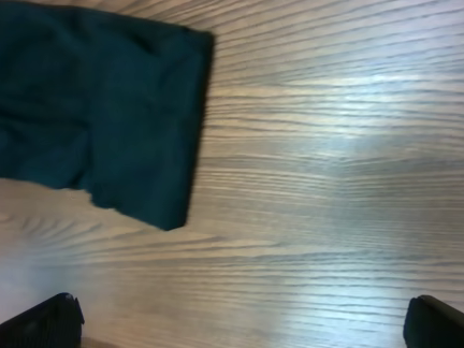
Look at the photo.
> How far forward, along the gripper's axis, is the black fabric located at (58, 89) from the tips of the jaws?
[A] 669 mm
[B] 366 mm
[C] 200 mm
B
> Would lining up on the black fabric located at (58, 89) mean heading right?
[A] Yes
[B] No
B
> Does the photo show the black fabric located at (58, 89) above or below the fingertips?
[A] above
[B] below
A
